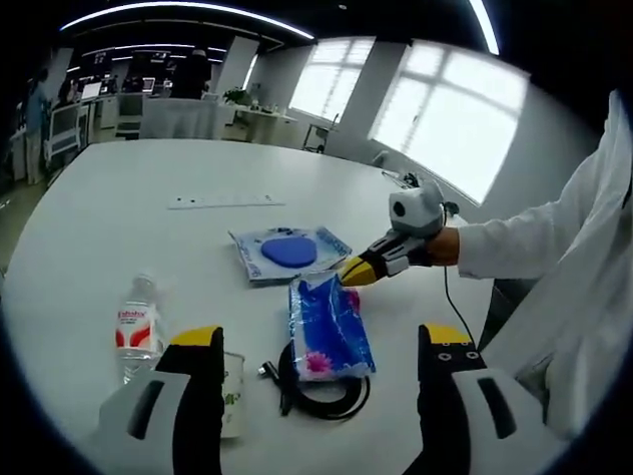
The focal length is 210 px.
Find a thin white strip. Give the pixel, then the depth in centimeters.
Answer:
[221,201], 44.5 centimeters

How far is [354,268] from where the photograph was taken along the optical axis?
0.29 m

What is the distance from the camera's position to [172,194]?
39.9cm

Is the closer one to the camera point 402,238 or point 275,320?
point 275,320

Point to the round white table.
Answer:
(115, 218)

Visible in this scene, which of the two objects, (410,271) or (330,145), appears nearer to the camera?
(410,271)

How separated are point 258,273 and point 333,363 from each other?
0.17 meters

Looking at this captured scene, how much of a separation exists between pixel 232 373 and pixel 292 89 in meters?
4.95

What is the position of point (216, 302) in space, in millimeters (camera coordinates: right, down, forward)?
(-134, 86, 251)

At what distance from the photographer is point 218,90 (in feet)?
13.31

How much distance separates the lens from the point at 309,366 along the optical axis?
0.19 m

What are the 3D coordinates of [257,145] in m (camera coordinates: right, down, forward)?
(-0.294, -0.456, 0.956)

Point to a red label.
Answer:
[138,329]

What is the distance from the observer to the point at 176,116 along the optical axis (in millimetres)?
784

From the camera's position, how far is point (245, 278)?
11.99 inches

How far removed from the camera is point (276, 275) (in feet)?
1.03

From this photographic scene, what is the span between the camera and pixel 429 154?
6.791 feet

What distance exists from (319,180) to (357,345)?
2.196ft

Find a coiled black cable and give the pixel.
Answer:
[321,394]

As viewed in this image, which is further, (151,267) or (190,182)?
(190,182)

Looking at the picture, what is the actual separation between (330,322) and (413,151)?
100.81 inches
